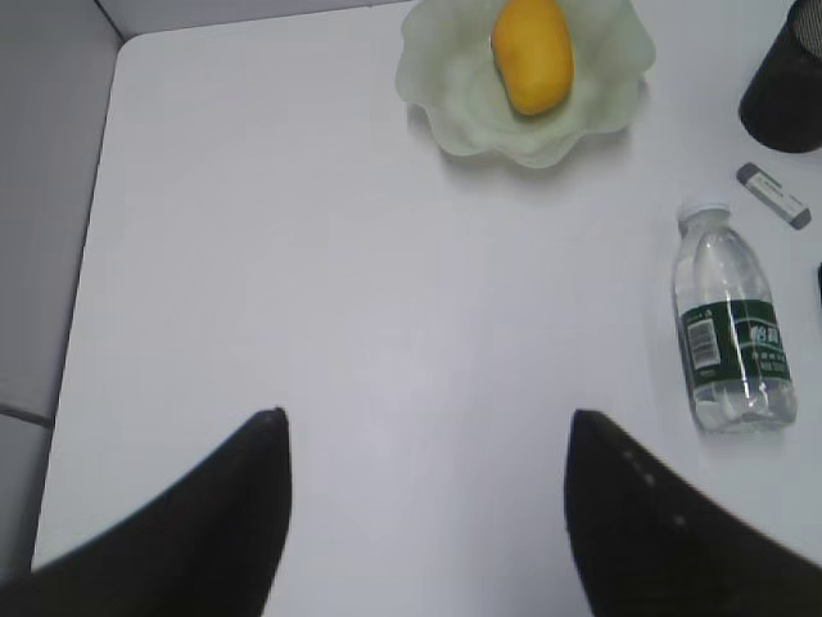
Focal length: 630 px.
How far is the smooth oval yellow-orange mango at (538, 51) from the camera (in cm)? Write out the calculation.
Actual span ≈ 6.4 cm
Endpoints: (497, 65), (571, 41)
Apparent span = √((571 - 497)² + (65 - 41)²) = 78 px
Distance = focal length · actual span / apparent span = 630 · 6.4 / 78 = 51.7 cm
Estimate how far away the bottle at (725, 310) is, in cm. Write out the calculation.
Actual span ≈ 16.5 cm
Endpoints: (706, 201), (748, 431)
Apparent span = √((748 - 706)² + (431 - 201)²) = 234 px
Distance = focal length · actual span / apparent span = 630 · 16.5 / 234 = 44.4 cm
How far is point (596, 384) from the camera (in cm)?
46.4
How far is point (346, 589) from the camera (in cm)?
42.5
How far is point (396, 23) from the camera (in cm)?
61.9
